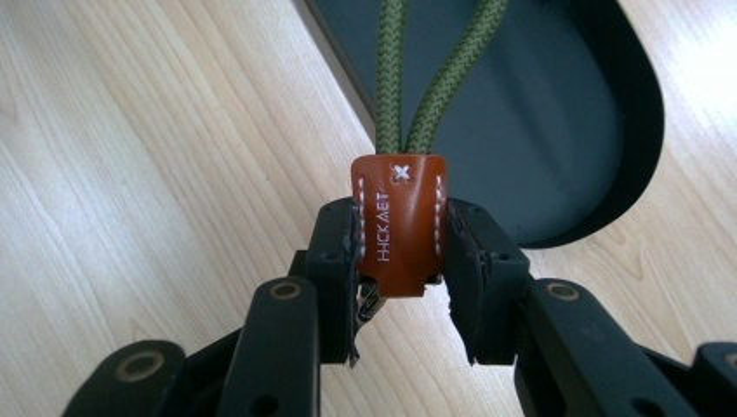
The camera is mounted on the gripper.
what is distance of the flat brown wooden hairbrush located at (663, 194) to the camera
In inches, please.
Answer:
I can't find the flat brown wooden hairbrush in this picture.
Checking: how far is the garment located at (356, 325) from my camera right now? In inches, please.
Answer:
I'd need a view that shows the garment, and this one doesn't.
